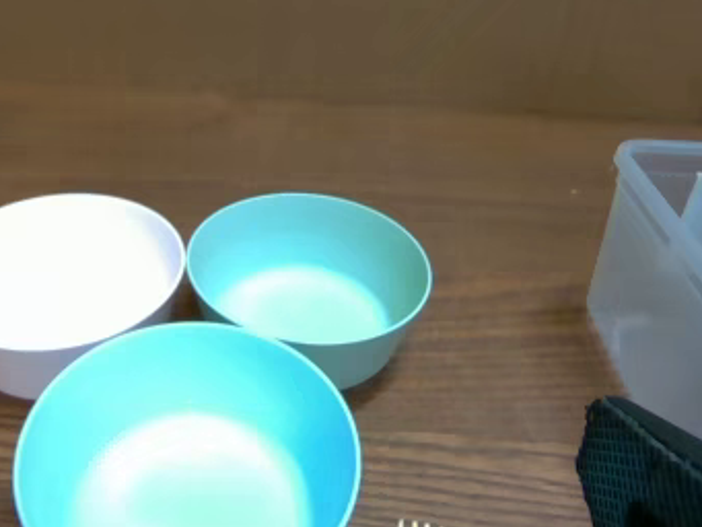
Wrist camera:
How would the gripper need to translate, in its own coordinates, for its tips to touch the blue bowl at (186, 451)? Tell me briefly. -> 0.030 meters left, 0.151 meters down and 0.130 meters forward.
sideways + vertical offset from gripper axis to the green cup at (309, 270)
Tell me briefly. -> You'd move 0.029 meters right and 0.143 meters down.
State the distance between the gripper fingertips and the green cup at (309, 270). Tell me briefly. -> Around 0.293 meters, I'd say.
